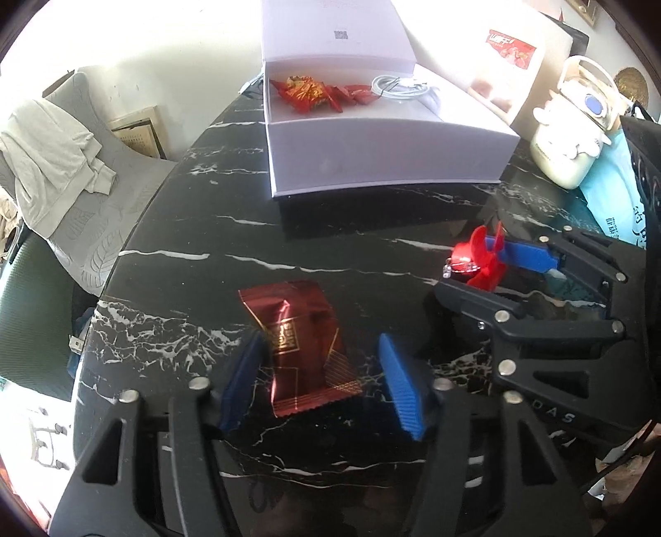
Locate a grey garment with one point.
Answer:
[54,165]

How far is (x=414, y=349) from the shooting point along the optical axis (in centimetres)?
12.3

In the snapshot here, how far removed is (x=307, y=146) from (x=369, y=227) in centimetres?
6.8

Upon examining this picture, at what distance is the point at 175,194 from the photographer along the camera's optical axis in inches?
7.35

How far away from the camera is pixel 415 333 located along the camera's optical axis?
0.420 feet

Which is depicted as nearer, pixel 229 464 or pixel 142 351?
pixel 229 464

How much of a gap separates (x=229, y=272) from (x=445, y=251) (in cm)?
14.0

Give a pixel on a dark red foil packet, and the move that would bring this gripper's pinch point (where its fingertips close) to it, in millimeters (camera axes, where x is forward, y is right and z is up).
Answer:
(302, 347), offset (-23, -8, -2)

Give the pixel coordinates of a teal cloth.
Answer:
(607, 198)

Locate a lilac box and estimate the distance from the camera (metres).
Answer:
(372, 149), 0.159 metres

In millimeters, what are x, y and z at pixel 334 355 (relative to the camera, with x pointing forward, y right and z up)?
(110, 6, -41)

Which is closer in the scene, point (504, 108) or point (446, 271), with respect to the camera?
point (446, 271)

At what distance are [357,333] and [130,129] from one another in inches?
38.59

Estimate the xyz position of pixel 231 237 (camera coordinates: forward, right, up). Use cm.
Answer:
(16.1, -6.0, 1.9)

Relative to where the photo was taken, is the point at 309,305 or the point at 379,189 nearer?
the point at 309,305

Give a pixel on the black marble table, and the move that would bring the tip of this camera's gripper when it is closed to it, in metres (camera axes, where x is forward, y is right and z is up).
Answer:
[207, 231], offset (0.033, -0.080, 0.058)

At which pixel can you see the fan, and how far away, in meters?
(483, 260), 0.120 meters

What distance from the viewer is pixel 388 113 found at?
260 millimetres

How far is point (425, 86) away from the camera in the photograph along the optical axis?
0.807 feet

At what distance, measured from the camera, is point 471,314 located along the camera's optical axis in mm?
106

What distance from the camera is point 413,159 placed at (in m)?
0.17

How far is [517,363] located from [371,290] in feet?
0.29

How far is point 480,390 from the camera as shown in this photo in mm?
108
